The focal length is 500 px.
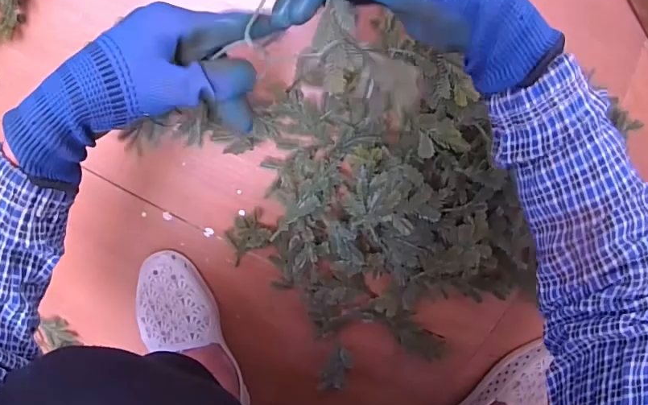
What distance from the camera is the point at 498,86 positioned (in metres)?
0.267

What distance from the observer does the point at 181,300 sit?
1.682ft

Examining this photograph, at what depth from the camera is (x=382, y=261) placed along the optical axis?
493mm

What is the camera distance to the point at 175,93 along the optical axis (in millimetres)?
272

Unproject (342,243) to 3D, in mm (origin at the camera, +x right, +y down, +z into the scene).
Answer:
(18, 40, 480)

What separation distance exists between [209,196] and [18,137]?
0.277 metres

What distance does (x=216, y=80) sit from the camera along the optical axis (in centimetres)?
29.4

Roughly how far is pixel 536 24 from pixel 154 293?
448mm

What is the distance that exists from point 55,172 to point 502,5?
27.0 cm

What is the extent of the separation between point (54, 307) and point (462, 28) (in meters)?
0.578

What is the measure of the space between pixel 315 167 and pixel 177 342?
0.796ft

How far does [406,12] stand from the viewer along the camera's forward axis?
0.848 feet

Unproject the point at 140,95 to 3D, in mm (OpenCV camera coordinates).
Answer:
(-100, -58, 254)

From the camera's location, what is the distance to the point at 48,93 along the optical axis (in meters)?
0.238

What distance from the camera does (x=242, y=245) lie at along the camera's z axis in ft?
1.689

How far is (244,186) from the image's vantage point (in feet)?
1.653

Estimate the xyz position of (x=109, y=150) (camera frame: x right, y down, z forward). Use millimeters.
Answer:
(-232, -54, 503)
